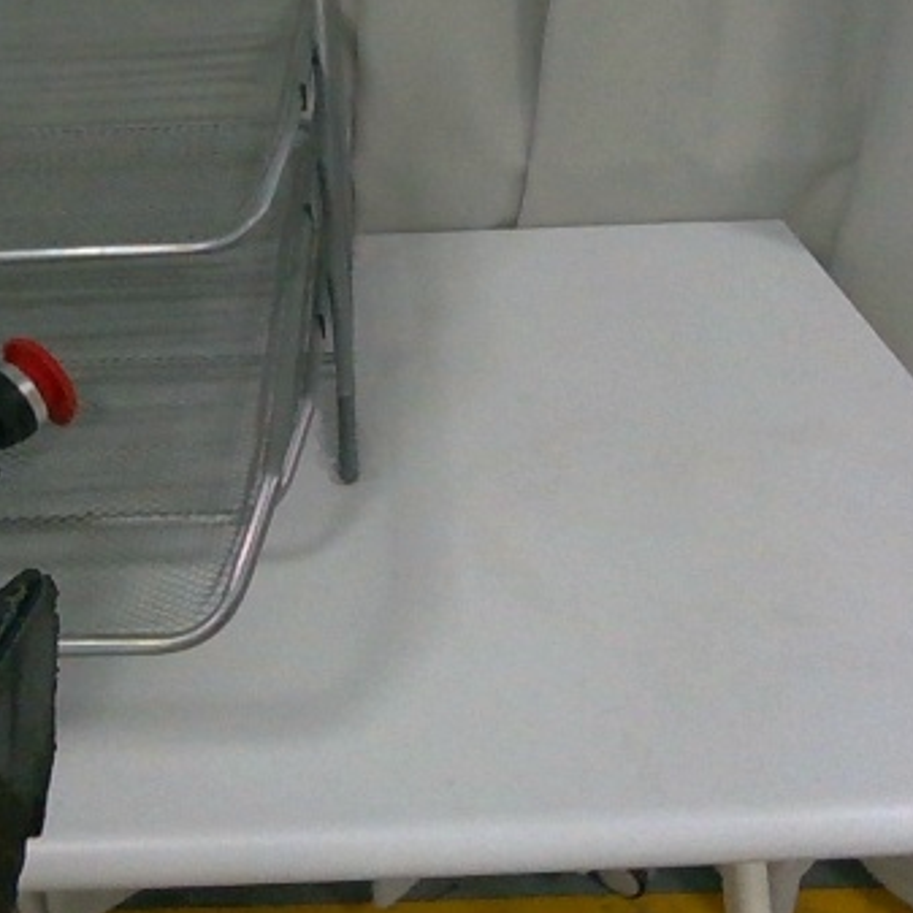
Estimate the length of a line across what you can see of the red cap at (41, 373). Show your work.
Real span ~ 3.6 cm
Opposite edges: (15, 339), (74, 416)
Apparent span = sqrt((74 - 15)**2 + (416 - 339)**2) = 97 px
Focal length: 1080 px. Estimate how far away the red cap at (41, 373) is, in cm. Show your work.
Depth = focal length * real span / apparent span = 1080 * 3.6 / 97 = 40.1 cm
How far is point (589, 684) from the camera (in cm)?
41.9
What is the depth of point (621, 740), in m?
0.40
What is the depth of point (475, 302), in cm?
67.5
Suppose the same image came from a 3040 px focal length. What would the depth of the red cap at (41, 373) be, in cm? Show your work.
Depth = focal length * real span / apparent span = 3040 * 3.6 / 97 = 112.8 cm
